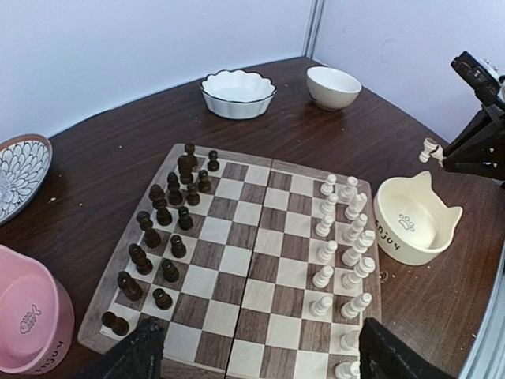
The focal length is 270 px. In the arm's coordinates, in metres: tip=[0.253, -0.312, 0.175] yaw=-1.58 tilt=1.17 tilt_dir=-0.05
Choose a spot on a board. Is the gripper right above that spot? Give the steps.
Board: pixel (239, 320)
Where the gripper would land: (245, 368)
Gap right in the image ≈ -0.007 m
Gap up in the image ≈ 0.044 m
Image right, in the arm's axes = (cos(yaw), sin(yaw)) = (cos(-1.58), sin(-1.58)) = (-0.009, -1.000)
Image up, in the arm's axes = (-sin(yaw), cos(yaw)) = (1.000, -0.009)
Move = gap right × image right + gap up × image up = -0.007 × (-0.009, -1.000) + 0.044 × (1.000, -0.009) = (0.044, 0.007) m
Goal = tip + move = (0.253, -0.312) + (0.044, 0.007) = (0.297, -0.305) m
Distance to move = √(0.044² + 0.007²) = 0.045 m
Lined up (within 0.02 m)? 0.045 ≥ 0.02, so no
